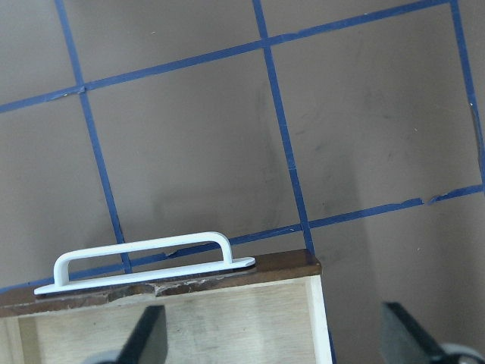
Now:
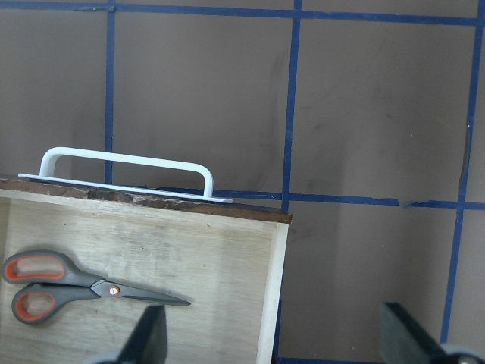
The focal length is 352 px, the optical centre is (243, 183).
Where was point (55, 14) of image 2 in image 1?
[30, 110]
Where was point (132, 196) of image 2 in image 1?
[153, 286]
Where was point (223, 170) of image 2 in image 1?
[235, 216]
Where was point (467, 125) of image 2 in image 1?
[470, 104]
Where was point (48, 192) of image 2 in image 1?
[68, 307]
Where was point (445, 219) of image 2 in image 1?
[475, 205]
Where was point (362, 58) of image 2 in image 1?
[344, 68]
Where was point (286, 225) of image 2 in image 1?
[318, 276]
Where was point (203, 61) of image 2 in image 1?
[186, 115]
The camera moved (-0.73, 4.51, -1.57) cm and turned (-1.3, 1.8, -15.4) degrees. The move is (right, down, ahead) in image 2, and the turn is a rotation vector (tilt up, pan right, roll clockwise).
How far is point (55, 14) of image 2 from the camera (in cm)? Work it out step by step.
In image 1: (30, 110)
Lens distortion: small
Without the rotation = (30, 110) rotated by (1.3, -1.8, 15.4) degrees = (42, 43)
Parallax in y = 43 − 14 = 29 px
Pixels from centre = 43 − 183 = -140 px
Depth = (focal length × move down − pixels from centre × move ahead) / parallax = (352 × 4.51 − (-140) × (-1.57)) / 29 = (1587.52 − 219.8) / 29 = 1367.72 / 29 = 47.2 cm
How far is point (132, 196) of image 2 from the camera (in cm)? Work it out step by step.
In image 1: (153, 286)
Lens distortion: small
Without the rotation = (153, 286) rotated by (1.3, -1.8, 15.4) degrees = (119, 249)
Parallax in y = 249 − 196 = 53 px
Pixels from centre = 249 − 183 = 66 px
Depth = (focal length × move down − pixels from centre × move ahead) / parallax = (352 × 4.51 − 66 × (-1.57)) / 53 = (1587.52 − (-103.62)) / 53 = 1691.14 / 53 = 31.9 cm
